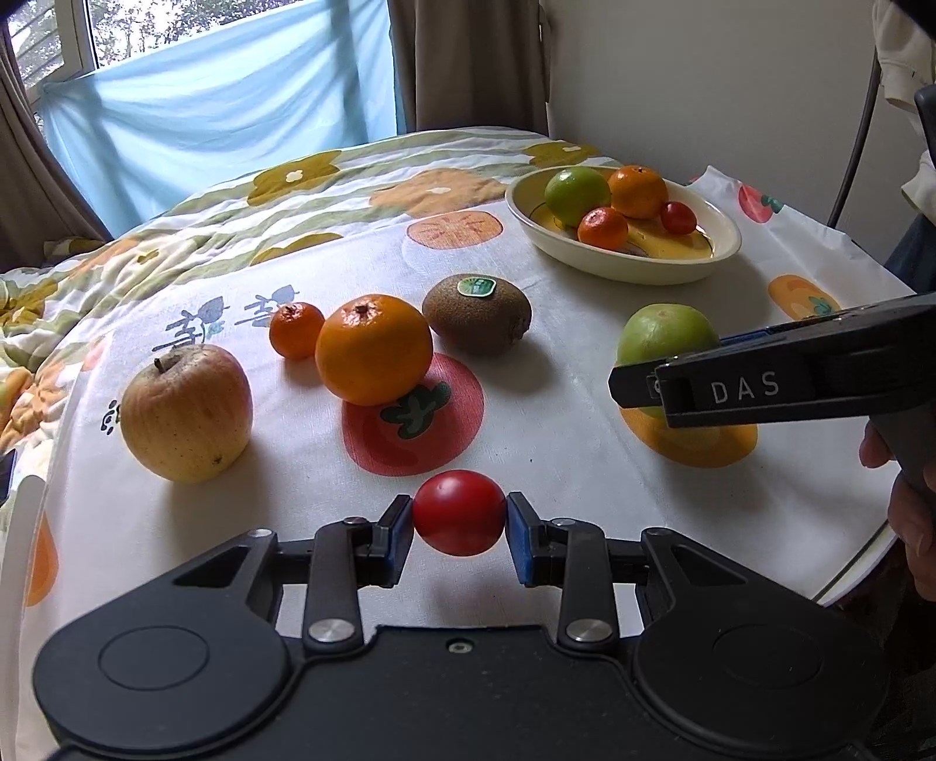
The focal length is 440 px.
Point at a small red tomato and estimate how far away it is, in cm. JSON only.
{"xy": [460, 508], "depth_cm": 13.4}
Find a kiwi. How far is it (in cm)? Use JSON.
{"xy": [482, 318], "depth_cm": 22.9}
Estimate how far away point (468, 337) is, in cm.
23.4
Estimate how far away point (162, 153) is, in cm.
108.1
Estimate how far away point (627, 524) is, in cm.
17.7
